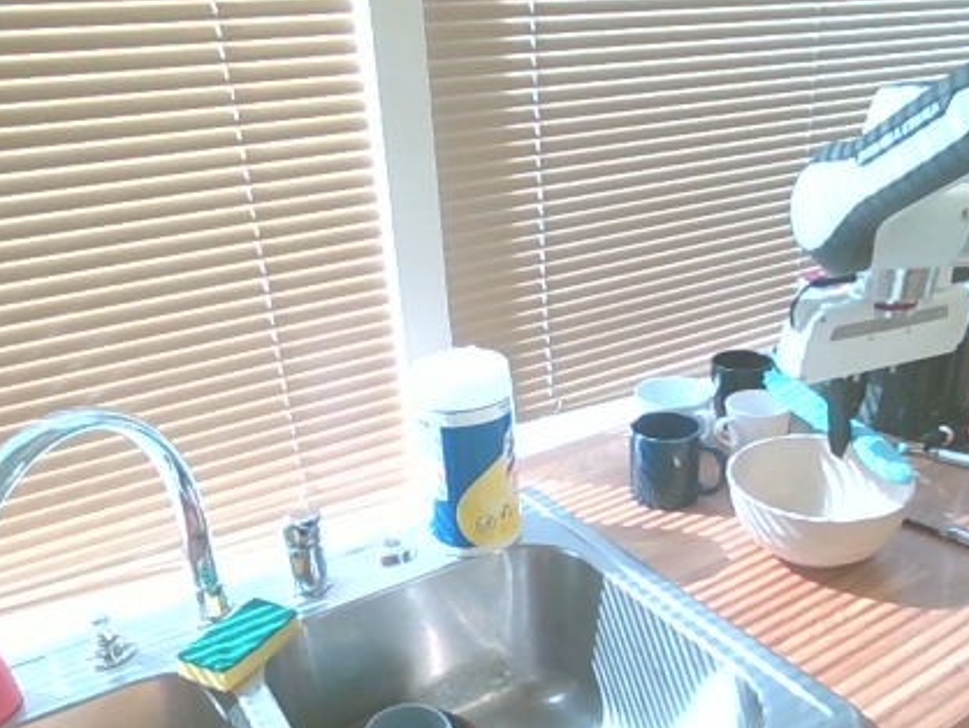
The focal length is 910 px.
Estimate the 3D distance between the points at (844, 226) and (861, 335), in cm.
19.9
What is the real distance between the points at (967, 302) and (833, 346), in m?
0.147
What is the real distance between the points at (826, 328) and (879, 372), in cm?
10.1
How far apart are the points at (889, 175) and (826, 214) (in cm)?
6.6
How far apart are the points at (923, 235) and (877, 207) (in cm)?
7.1
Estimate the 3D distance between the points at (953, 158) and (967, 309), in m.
0.351
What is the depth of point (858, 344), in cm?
81.9
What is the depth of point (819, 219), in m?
0.662
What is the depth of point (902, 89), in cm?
71.7
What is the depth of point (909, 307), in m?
0.805
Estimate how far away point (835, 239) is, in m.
0.656
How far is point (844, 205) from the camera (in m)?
0.639
